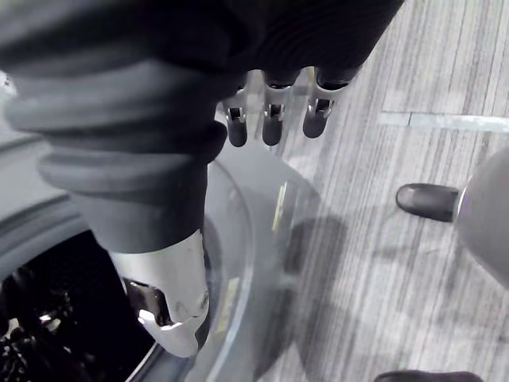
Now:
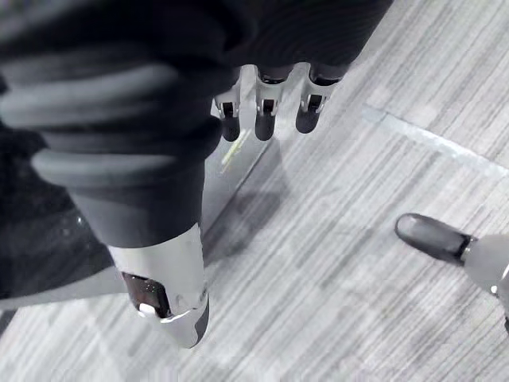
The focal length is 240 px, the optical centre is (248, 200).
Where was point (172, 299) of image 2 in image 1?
on the gripper
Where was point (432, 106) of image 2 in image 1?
[455, 90]
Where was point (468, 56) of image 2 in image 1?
[465, 32]
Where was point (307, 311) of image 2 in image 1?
[433, 357]
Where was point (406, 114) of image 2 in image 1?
[432, 107]
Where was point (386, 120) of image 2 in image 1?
[413, 120]
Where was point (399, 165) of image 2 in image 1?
[454, 158]
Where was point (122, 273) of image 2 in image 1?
on the gripper
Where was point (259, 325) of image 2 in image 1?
out of view
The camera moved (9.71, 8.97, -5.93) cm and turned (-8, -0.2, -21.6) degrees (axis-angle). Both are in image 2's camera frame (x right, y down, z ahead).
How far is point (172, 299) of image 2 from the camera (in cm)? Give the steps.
Same point in image 1: it moves with the camera, so can't triangulate
Estimated depth ≈ 7.3 cm
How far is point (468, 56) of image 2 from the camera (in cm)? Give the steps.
Same point in image 1: (465, 32)
Lens distortion: too large to triangulate
Estimated depth ≈ 52.6 cm
